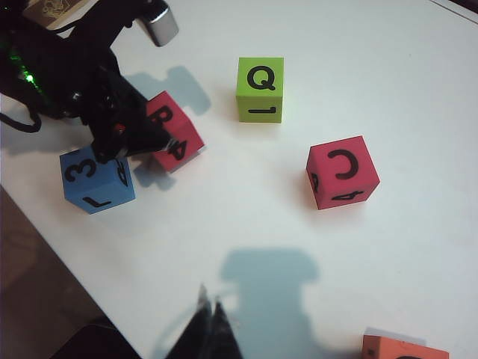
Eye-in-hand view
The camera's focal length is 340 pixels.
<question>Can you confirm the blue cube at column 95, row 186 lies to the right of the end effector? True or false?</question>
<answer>False.</answer>
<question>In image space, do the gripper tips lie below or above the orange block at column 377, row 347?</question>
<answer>Above.</answer>
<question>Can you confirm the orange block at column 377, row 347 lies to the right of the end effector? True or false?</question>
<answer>True.</answer>
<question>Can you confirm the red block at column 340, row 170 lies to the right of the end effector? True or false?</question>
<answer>True.</answer>
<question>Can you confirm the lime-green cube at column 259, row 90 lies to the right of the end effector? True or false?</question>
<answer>True.</answer>
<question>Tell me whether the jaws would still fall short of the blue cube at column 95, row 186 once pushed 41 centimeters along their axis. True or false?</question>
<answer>False.</answer>
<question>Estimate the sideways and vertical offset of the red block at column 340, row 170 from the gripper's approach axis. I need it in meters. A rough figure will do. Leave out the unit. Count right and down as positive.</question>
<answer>(0.09, 0.08)</answer>
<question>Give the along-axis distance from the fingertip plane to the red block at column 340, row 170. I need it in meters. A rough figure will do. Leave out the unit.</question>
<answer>0.21</answer>
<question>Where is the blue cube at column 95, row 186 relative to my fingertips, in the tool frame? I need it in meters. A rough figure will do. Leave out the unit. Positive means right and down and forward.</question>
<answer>(-0.14, 0.09, 0.21)</answer>
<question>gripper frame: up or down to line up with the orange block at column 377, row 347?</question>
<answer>down</answer>
